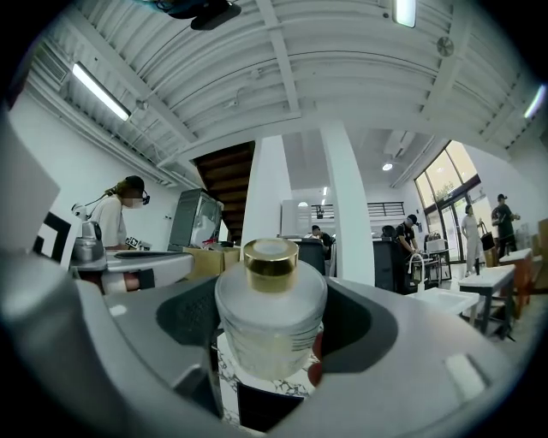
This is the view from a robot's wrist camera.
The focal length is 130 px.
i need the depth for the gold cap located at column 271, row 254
0.2 ft
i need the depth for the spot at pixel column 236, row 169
7.1 ft
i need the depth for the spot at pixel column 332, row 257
4.7 ft
